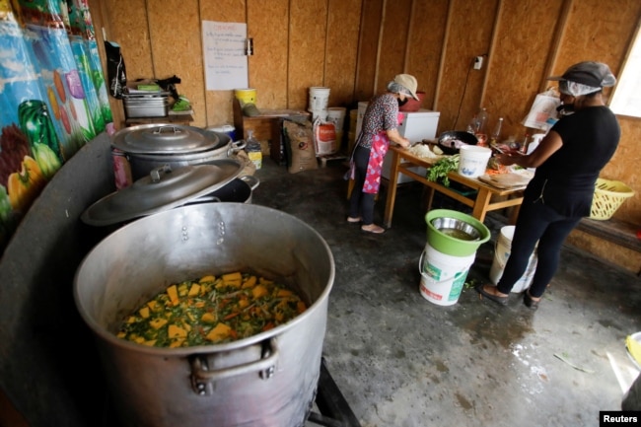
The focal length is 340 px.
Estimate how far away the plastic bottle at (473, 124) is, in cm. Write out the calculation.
Opposite edges: (476, 115), (476, 134)
Physical size ≈ 22.8 cm
Apparent size = 134 − 115 = 19 px
Distance from the camera = focal length × physical size ÷ apparent size = 340 × 22.8 ÷ 19 = 408.0 cm
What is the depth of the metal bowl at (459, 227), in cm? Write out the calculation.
Opposite edges: (431, 220), (480, 236)
Physical size ≈ 38.9 cm
Apparent size = √((480 − 431)² + (236 − 220)²) = 52 px
Distance from the camera = focal length × physical size ÷ apparent size = 340 × 38.9 ÷ 52 = 254.3 cm
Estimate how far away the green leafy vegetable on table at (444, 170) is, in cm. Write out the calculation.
Opposite edges: (427, 169), (457, 169)
Physical size ≈ 25.5 cm
Apparent size = 457 − 427 = 30 px
Distance from the camera = focal length × physical size ÷ apparent size = 340 × 25.5 ÷ 30 = 289.0 cm
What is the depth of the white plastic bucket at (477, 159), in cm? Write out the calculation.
Opposite edges: (459, 156), (491, 156)
Physical size ≈ 24.9 cm
Apparent size = 491 − 459 = 32 px
Distance from the camera = focal length × physical size ÷ apparent size = 340 × 24.9 ÷ 32 = 264.6 cm
